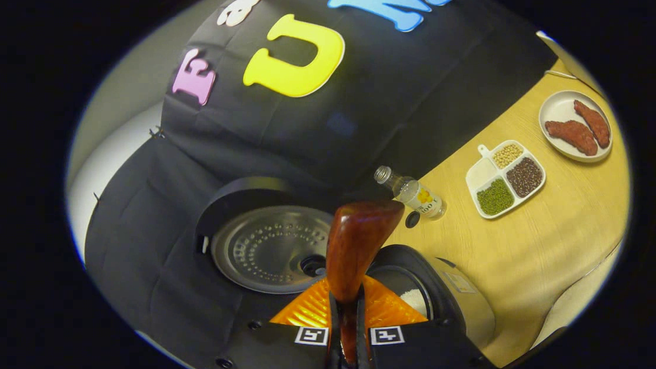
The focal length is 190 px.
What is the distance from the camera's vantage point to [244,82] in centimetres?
56.6

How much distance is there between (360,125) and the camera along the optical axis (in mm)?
566

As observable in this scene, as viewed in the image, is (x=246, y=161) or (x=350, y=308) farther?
(x=246, y=161)

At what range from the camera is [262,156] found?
2.502ft

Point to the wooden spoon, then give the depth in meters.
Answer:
[358, 244], 0.079 meters

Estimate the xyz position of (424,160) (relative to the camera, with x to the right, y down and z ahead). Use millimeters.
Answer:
(324, -95, 577)

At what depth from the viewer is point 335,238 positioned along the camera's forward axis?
0.082 meters

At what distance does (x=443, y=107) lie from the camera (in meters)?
0.446

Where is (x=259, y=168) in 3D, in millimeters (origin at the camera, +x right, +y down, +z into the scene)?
(-301, -81, 792)

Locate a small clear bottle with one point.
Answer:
[410, 192]

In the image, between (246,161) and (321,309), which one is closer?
(321,309)

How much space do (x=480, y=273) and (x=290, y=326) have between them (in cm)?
33.4

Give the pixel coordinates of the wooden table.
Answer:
(546, 238)

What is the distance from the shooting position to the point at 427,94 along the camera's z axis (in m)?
0.440

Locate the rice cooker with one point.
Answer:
(434,297)

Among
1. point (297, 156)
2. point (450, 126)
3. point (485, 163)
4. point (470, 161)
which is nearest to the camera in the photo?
point (485, 163)

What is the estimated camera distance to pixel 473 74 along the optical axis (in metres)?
0.335

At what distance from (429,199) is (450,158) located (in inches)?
9.21

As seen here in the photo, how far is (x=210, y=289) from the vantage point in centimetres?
56.9

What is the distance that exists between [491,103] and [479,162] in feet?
0.890

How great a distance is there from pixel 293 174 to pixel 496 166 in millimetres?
702
